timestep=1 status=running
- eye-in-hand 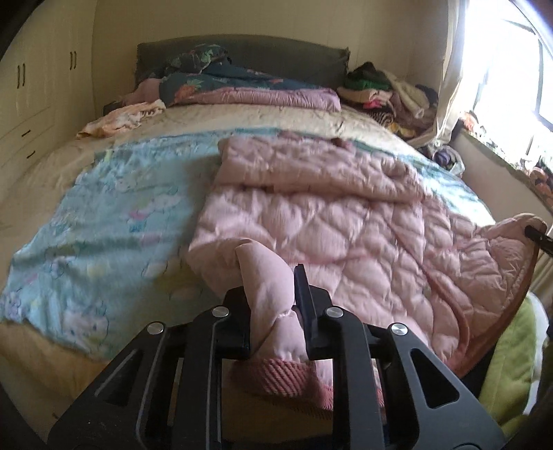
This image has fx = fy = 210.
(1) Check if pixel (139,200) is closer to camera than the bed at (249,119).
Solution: yes
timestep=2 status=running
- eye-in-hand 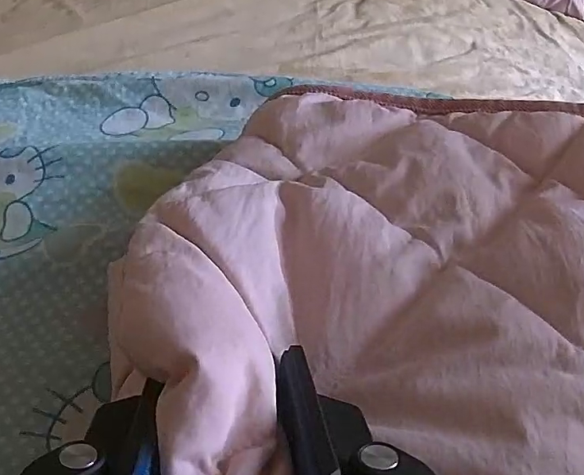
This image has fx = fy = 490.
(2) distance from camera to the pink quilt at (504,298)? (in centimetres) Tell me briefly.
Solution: About 13.5 centimetres from the camera.
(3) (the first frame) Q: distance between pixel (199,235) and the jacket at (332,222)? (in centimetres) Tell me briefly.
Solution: roughly 18.6 centimetres
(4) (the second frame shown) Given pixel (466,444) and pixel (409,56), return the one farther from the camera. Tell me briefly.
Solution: Probably pixel (409,56).
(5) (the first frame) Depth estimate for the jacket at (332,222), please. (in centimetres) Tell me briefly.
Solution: 30.5 centimetres from the camera.
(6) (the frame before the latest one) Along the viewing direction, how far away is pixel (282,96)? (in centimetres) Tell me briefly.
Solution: Approximately 119.6 centimetres.
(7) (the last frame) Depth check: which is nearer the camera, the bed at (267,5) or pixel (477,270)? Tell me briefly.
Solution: Looks like pixel (477,270).
